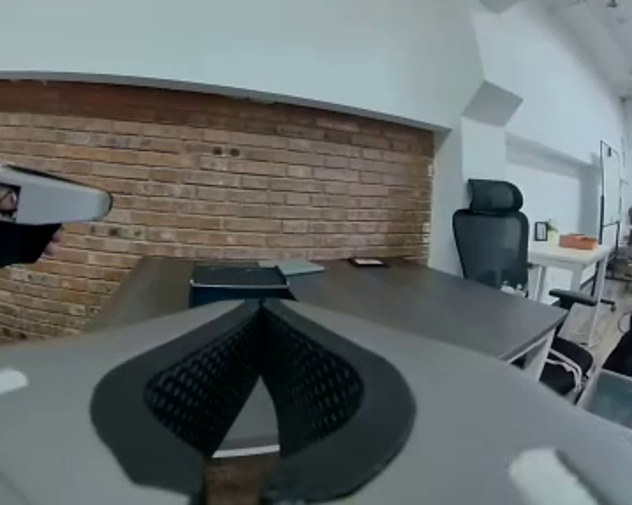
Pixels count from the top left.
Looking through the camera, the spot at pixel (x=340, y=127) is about 109.7 cm away.
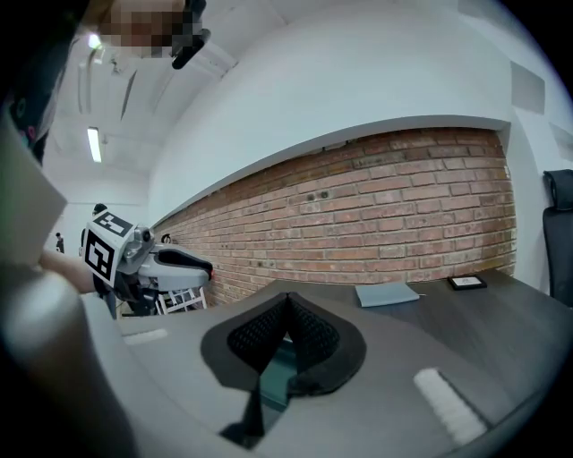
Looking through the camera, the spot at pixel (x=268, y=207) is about 79.4 cm away.
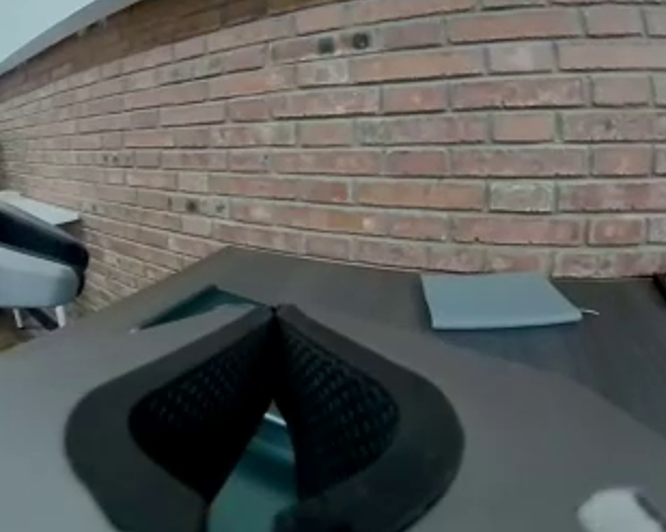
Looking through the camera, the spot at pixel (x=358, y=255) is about 67.2 cm away.
